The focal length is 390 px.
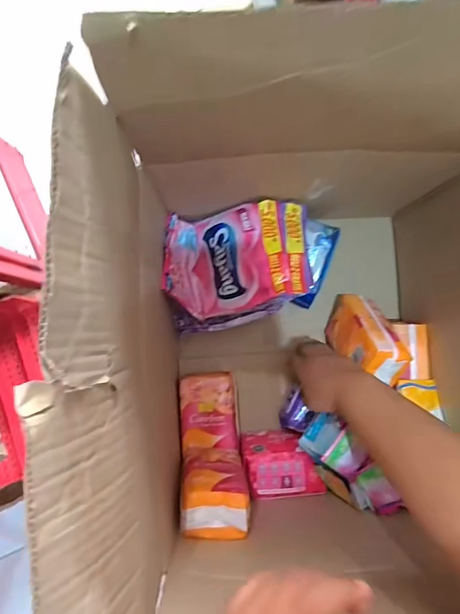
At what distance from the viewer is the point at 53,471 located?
21.7cm

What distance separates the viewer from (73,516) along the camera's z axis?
0.740ft

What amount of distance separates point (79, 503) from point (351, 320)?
1.420 feet

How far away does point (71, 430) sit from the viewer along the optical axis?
0.756 feet

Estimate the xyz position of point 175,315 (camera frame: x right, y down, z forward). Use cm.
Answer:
(-8.2, 1.3, 57.7)

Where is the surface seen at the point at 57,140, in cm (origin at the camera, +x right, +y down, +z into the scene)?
(-9.3, -8.9, 20.8)

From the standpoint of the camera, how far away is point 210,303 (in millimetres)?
546

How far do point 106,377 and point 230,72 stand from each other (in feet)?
0.725

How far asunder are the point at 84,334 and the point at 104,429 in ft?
0.225

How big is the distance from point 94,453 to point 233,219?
14.64 inches

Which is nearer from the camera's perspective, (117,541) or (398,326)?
(117,541)

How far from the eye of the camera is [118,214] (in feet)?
0.975

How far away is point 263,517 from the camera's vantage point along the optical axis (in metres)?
0.492

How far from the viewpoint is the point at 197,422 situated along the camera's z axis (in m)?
0.558

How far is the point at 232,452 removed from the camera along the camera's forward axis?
552 mm

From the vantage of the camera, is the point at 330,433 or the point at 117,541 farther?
the point at 330,433

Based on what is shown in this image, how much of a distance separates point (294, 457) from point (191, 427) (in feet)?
0.498

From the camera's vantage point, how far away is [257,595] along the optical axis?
0.747ft

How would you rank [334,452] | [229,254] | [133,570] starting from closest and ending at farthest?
[133,570] → [334,452] → [229,254]

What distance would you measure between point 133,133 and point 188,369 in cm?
65.9

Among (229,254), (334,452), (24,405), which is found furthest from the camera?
(229,254)

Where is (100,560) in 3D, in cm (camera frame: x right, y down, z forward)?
(-8.0, 15.6, 23.9)

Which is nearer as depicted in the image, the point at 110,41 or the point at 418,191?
the point at 110,41
